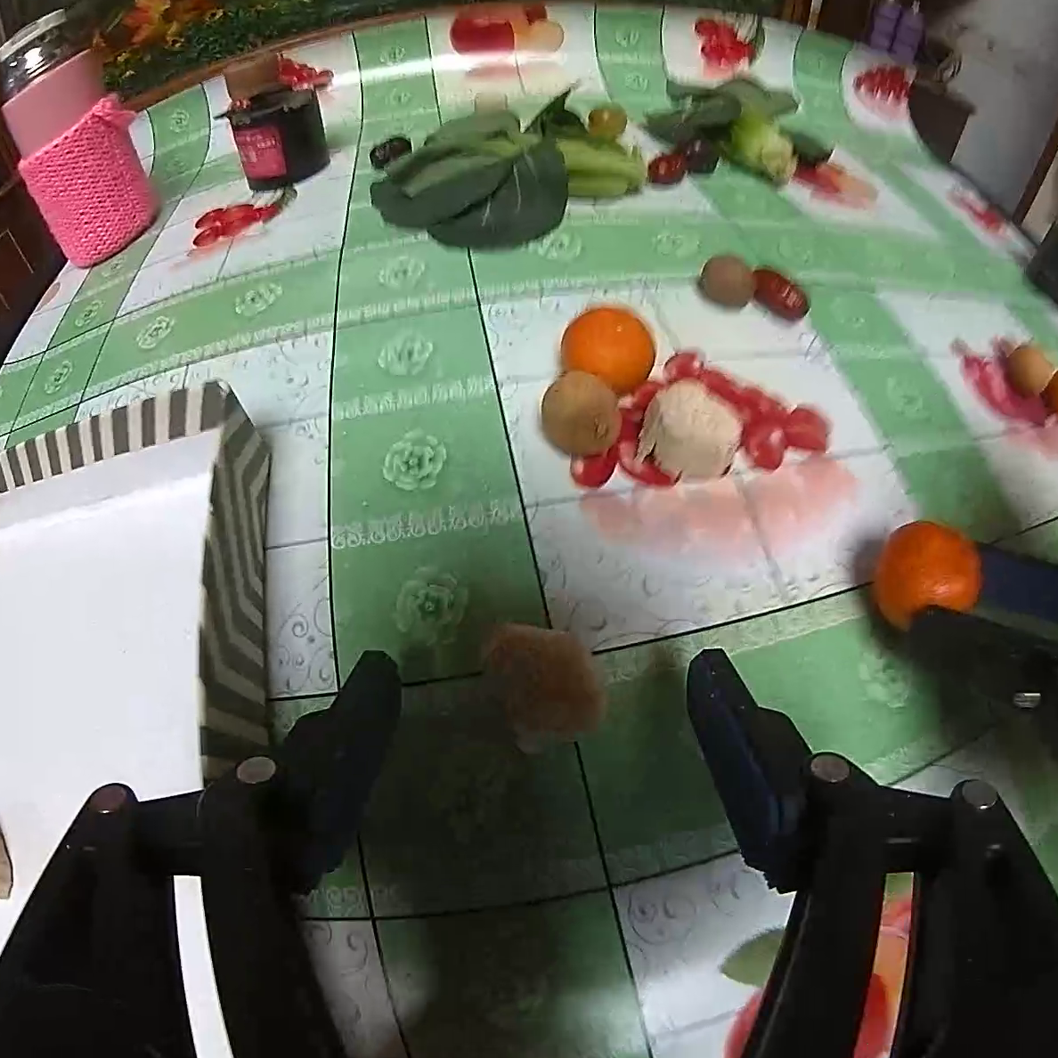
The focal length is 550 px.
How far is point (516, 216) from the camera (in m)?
0.22
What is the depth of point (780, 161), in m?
0.26
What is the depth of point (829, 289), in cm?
22.1
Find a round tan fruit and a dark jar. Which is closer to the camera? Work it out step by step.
Round tan fruit: pixel (581, 417), depth: about 15.5 cm
Dark jar: pixel (280, 135), depth: about 23.8 cm
Comparison: 15.5 < 23.8
Answer: round tan fruit
